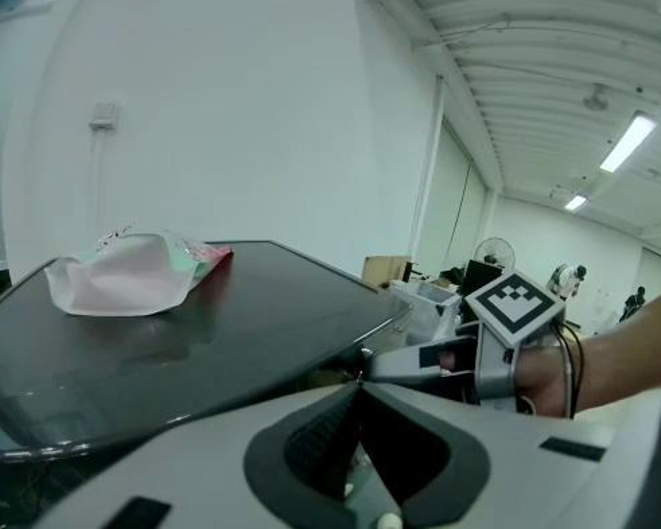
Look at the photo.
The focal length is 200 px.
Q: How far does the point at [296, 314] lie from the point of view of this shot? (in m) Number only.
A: 0.213
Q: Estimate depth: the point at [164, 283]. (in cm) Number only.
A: 17.0
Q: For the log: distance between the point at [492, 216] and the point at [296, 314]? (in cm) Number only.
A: 546.1
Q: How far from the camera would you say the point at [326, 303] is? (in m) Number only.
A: 0.246
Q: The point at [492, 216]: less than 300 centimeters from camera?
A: no
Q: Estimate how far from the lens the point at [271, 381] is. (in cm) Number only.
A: 12.0
